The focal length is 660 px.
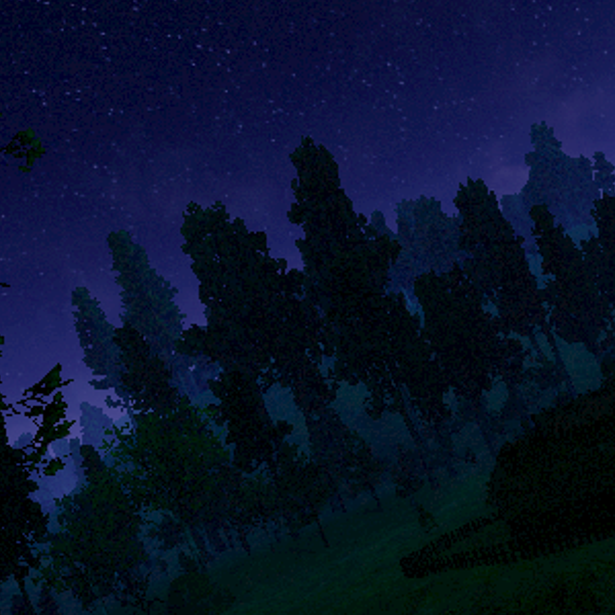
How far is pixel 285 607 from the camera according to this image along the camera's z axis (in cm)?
6116

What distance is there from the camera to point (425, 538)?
220 feet

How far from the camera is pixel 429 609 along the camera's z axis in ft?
121

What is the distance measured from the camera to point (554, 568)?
35836mm

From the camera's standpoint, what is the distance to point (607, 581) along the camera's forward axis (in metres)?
31.2

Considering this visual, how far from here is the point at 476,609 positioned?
3407cm

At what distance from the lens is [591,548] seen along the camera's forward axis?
36.9m

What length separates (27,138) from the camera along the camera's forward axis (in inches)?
654
